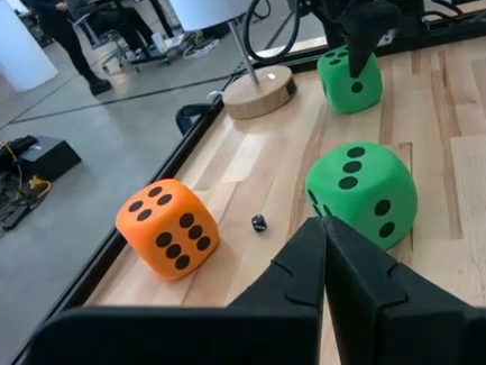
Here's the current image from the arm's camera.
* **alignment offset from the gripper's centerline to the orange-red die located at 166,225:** 135 mm left, 124 mm down
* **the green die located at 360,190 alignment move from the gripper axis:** 47 mm right, 66 mm down
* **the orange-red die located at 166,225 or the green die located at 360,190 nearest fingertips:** The green die
